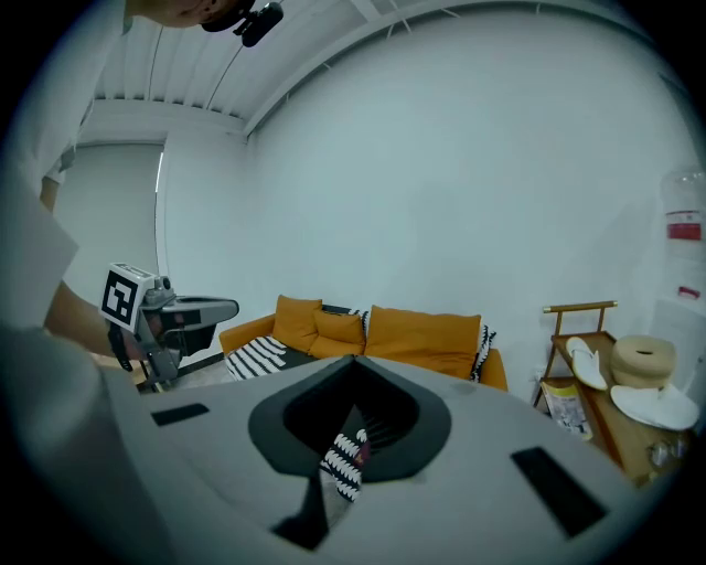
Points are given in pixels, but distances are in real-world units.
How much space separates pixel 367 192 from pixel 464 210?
560 mm

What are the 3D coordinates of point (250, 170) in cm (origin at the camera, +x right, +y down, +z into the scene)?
(-138.0, -140.0, 178.5)

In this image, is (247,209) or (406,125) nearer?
(406,125)

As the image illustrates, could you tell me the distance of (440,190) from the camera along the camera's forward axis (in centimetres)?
73.0

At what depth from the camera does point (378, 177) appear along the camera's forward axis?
90.3cm

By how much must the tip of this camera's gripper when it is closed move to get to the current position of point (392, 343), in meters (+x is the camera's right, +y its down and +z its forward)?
(0.184, 0.272, 0.656)

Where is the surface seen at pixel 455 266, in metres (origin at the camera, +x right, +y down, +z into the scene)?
(0.490, -0.048, 0.752)

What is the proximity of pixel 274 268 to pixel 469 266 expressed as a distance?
1649mm

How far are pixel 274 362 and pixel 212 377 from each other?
104.2 cm

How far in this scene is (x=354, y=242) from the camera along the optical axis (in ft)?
3.475

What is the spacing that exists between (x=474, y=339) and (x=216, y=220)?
8.266ft

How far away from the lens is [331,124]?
1.026 meters

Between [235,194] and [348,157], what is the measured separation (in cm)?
166.0

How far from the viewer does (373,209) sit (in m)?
0.956

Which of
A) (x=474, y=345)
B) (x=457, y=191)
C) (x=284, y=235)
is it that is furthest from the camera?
(x=284, y=235)

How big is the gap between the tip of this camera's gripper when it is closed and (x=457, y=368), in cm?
70.2

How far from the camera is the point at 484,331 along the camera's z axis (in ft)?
2.150

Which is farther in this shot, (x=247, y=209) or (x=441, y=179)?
(x=247, y=209)

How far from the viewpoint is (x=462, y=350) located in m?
0.589

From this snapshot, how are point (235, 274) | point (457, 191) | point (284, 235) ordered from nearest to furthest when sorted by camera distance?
point (457, 191) → point (284, 235) → point (235, 274)

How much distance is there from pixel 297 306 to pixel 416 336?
0.903 m

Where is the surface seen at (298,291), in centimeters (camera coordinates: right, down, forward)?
(-50.4, 13.8, 143.3)

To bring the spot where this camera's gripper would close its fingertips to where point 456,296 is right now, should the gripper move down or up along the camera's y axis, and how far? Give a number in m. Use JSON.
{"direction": "down", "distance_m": 0.048}

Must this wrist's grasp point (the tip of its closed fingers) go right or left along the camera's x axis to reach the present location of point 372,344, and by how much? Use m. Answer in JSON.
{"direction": "right", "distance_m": 0.097}

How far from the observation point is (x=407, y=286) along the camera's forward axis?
2.982ft

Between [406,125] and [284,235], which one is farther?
[284,235]

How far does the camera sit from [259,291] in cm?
183.2
